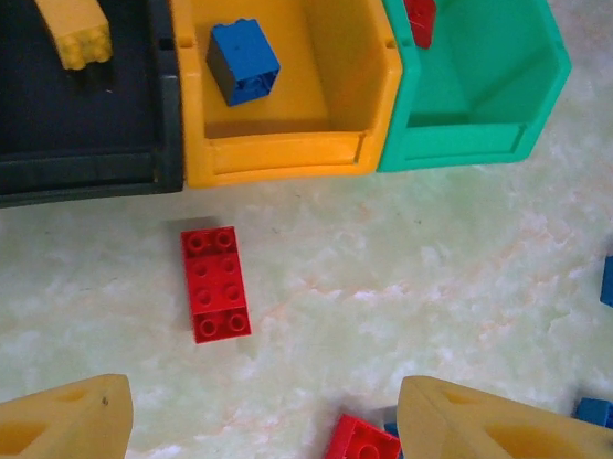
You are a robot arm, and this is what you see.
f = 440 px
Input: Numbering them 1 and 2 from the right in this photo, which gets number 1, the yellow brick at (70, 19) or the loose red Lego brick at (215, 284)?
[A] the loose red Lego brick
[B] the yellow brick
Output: A
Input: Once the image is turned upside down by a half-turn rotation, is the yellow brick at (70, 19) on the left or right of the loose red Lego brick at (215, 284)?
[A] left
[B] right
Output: B
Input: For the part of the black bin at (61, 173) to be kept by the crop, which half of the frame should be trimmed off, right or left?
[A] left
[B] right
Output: B
